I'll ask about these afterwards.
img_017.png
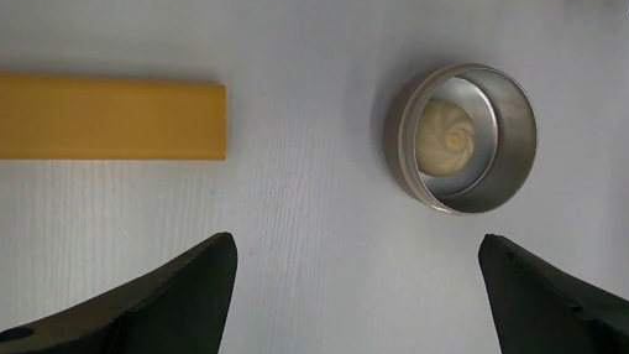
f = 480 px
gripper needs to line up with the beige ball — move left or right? right
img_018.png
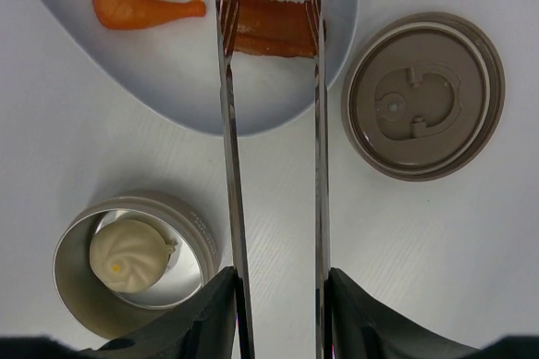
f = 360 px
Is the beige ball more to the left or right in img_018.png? left
